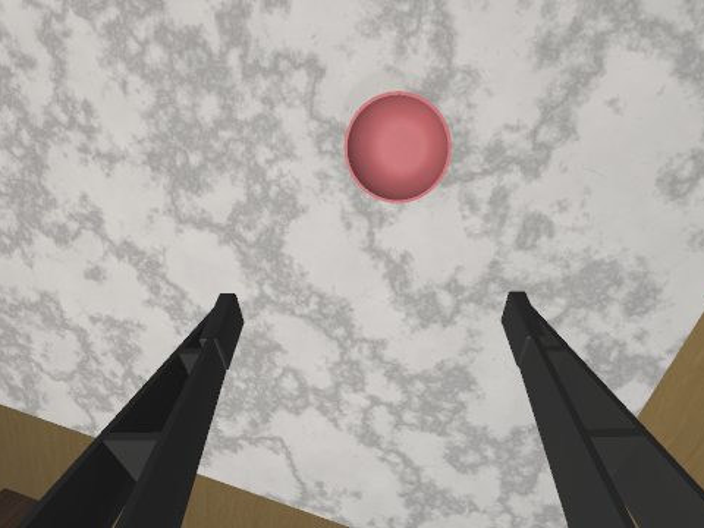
The range from the camera to the bowl near <398, 147> is 390 millimetres.
Depth-wise, of pixel <440, 495> and pixel <487, 100>, the nearer is pixel <487, 100>.
Of pixel <561, 518> and pixel <82, 445>, the more distant from the viewpoint is pixel <82, 445>.
Pixel <5, 57> sits 466 millimetres from the camera.
The camera sees pixel <518, 47> at a depth of 339 millimetres.
The depth at pixel <486, 173> is 382 millimetres.
